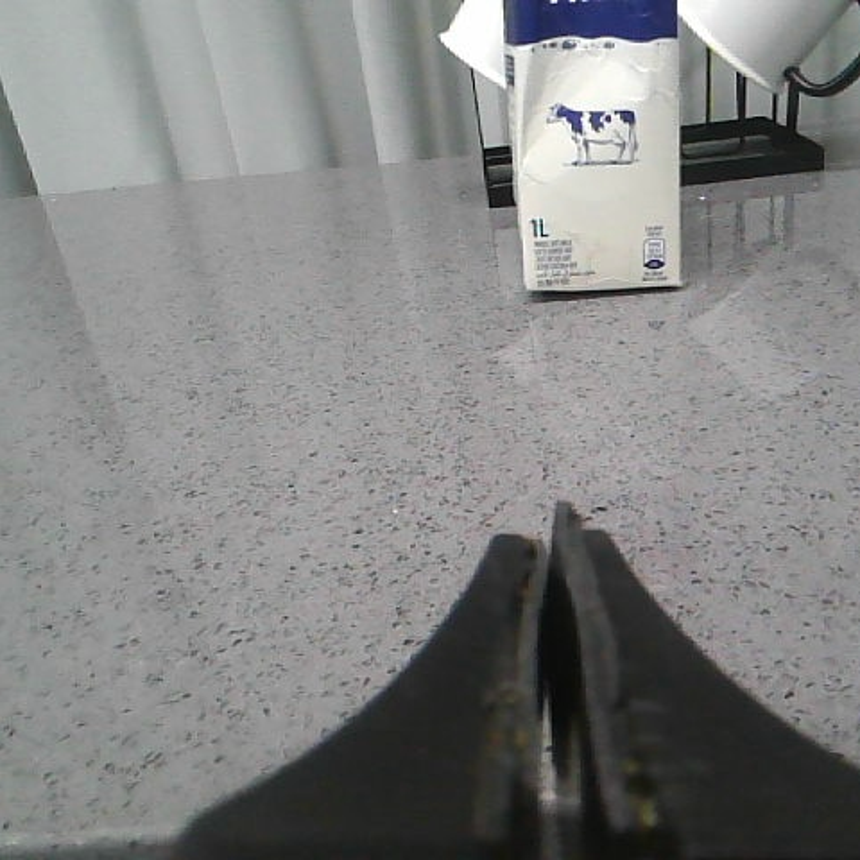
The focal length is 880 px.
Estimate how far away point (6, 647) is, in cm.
23.3
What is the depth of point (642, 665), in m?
0.081
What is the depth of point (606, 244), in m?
0.408
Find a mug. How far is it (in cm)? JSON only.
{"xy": [764, 36], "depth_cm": 53.3}
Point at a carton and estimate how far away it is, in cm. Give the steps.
Position in the image: (592, 63)
Endpoints: (514, 145), (678, 143)
Span in pixels = sqrt((678 - 514)^2 + (145 - 143)^2) = 164 px
True span ≈ 7.3 cm
Distance = focal length * true span / span in pixels = 880 * 7.3 / 164 = 39.2 cm
